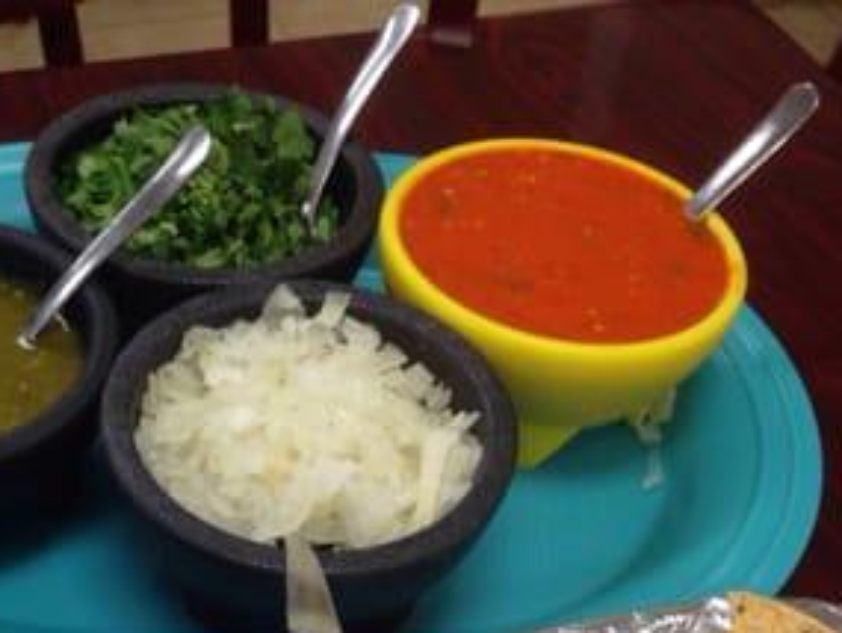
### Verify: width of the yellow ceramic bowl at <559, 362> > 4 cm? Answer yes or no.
Yes

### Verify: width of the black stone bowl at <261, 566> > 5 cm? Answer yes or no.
Yes

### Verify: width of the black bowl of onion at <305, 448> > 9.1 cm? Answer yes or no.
Yes

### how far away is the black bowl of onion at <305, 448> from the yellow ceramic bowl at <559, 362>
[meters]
Straight line: 0.087 m.

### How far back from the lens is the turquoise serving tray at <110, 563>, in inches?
The turquoise serving tray at <110, 563> sits about 27.0 in away.

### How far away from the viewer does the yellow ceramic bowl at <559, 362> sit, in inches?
27.3 in.

